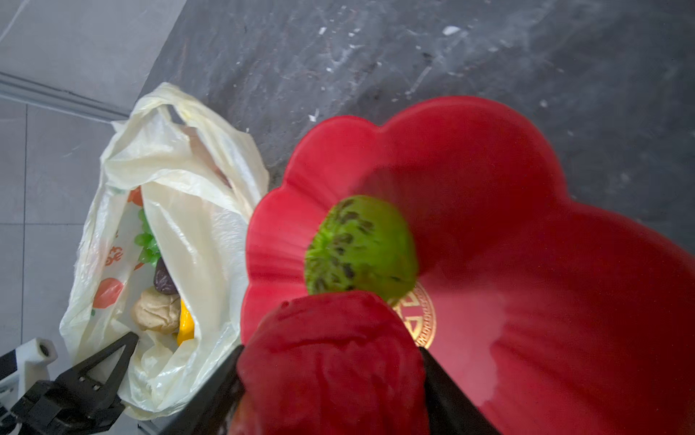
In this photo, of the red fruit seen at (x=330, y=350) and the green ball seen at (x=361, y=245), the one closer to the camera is the red fruit.
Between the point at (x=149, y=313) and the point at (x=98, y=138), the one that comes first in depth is the point at (x=149, y=313).
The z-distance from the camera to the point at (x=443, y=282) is 16 cm.
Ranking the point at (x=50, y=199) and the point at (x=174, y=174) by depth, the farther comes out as the point at (x=50, y=199).
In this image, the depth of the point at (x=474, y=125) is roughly 11 cm.
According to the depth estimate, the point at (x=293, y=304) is 8 cm from the camera.
